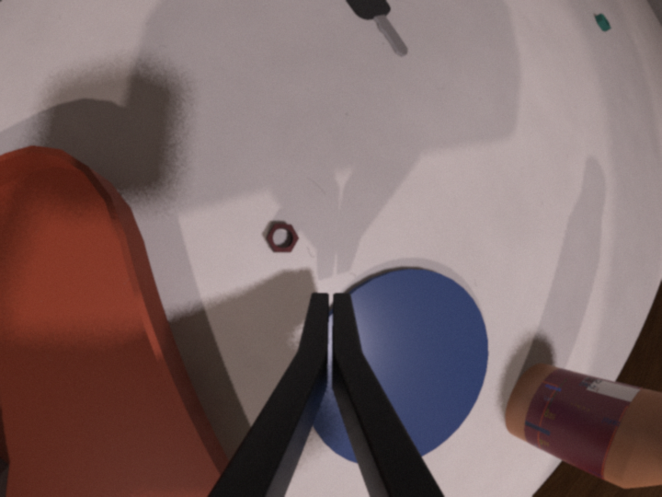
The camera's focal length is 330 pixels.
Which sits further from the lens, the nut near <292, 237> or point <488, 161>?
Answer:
point <488, 161>
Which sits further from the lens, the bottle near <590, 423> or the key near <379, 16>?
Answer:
the key
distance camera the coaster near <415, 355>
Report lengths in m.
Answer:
~0.126 metres
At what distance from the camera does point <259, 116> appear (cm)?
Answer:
~11.5 centimetres
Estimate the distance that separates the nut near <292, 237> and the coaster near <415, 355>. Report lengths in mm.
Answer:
~67 millimetres
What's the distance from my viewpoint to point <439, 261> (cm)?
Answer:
~13.5 centimetres
